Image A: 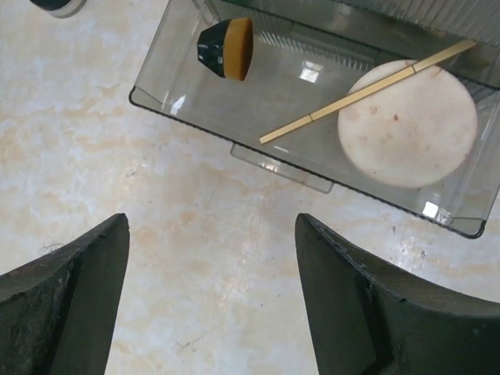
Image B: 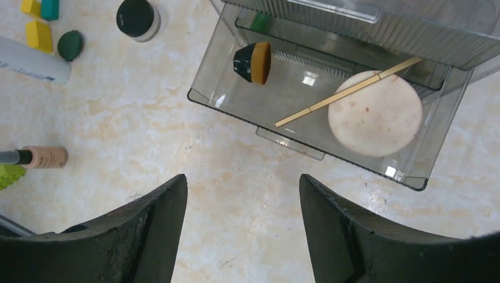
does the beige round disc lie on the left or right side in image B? Right
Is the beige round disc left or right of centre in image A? Right
